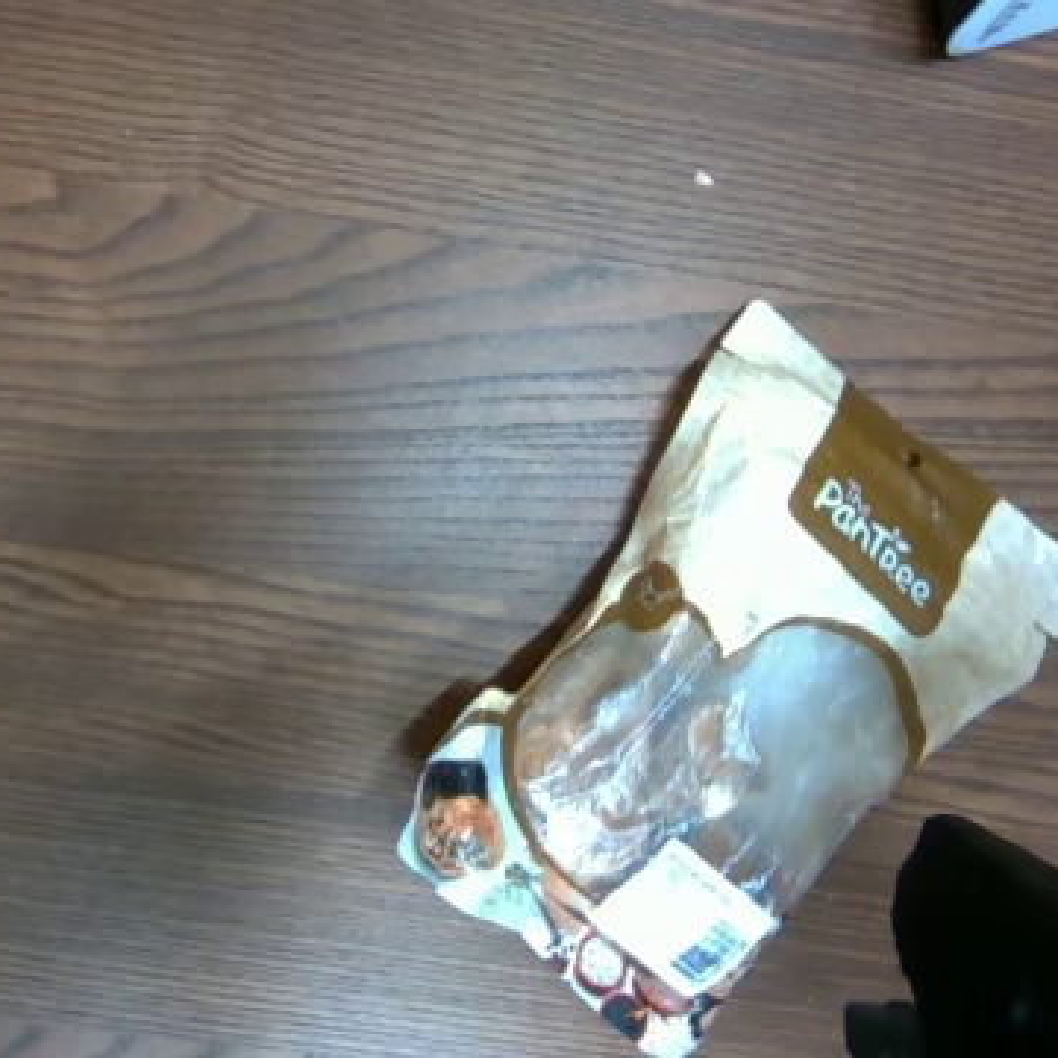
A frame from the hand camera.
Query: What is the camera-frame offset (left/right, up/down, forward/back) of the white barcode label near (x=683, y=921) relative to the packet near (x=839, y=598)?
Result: Left 5.1 centimetres; down 10.4 centimetres; back 0.3 centimetres.
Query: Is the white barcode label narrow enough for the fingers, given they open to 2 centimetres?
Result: No.
